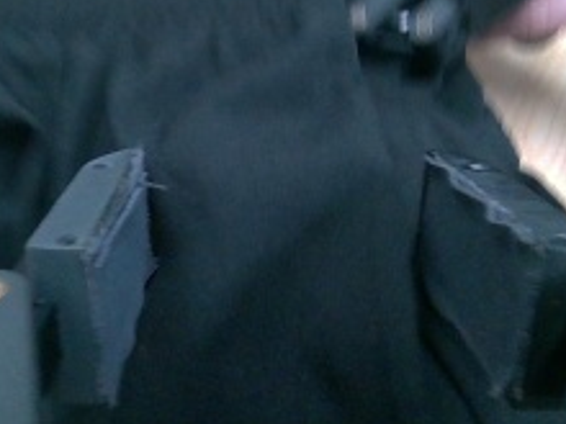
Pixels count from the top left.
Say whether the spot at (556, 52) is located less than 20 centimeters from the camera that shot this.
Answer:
No.
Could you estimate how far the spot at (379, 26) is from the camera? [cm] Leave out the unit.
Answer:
18.7
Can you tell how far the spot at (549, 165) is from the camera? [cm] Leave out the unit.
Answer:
27.8
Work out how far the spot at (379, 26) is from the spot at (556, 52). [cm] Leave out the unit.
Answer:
17.8
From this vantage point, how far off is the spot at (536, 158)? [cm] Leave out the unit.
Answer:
27.6
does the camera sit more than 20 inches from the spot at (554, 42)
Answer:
No.
